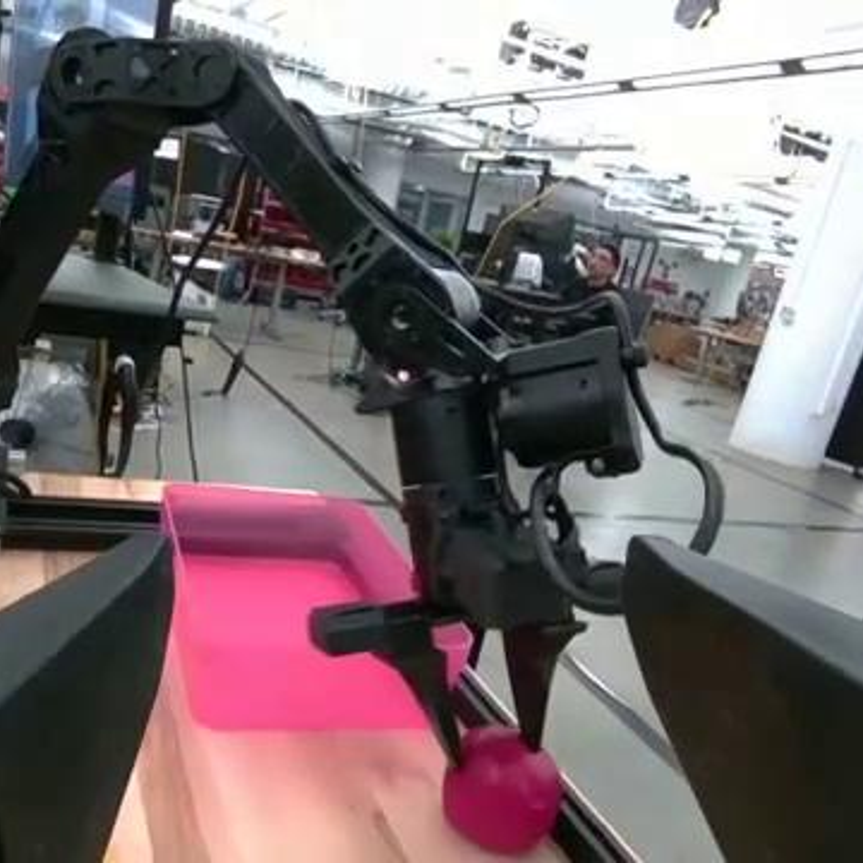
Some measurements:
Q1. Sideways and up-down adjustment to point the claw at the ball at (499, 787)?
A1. 8 cm right, 27 cm down.

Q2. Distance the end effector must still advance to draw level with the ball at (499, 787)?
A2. 23 cm.

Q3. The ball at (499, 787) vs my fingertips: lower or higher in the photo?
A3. Lower.

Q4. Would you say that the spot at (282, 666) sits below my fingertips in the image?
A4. Yes.

